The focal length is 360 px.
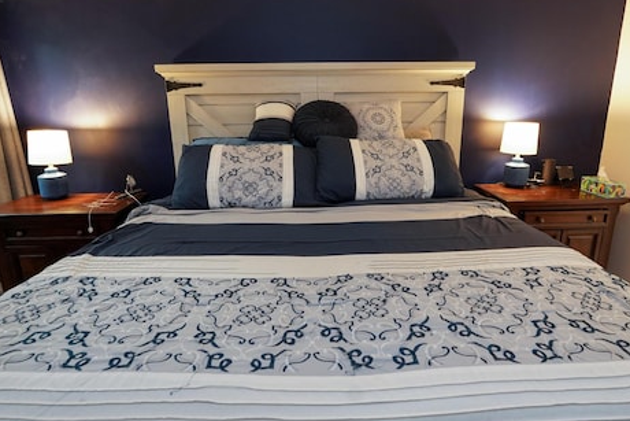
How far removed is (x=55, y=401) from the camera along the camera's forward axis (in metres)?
0.73

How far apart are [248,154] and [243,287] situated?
94 centimetres

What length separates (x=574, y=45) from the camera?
94.6 inches

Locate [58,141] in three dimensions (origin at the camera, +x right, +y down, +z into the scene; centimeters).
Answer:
(-153, -42, 221)

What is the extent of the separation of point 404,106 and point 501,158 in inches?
34.1

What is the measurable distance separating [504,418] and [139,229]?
1.52 meters

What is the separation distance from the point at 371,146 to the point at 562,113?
163 centimetres

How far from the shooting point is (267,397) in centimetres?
72

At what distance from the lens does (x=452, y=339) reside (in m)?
0.86

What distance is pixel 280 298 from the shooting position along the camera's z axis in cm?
107

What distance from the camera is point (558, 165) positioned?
8.68 ft

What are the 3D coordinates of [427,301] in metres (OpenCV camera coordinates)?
(0.32, 0.25, 1.03)

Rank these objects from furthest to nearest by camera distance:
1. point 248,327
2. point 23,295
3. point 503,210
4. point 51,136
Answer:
point 51,136
point 503,210
point 23,295
point 248,327

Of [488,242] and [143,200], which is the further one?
[143,200]

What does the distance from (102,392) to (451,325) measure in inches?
30.2

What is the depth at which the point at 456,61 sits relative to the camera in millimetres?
2374

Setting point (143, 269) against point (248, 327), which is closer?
point (248, 327)

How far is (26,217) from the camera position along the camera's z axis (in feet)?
6.73

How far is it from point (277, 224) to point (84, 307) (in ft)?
2.55

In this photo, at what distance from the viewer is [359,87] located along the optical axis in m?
2.35

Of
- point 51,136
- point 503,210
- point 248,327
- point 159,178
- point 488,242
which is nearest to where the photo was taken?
point 248,327

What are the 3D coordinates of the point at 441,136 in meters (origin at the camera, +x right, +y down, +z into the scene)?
(0.88, -0.52, 2.47)

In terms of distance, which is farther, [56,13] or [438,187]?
[56,13]
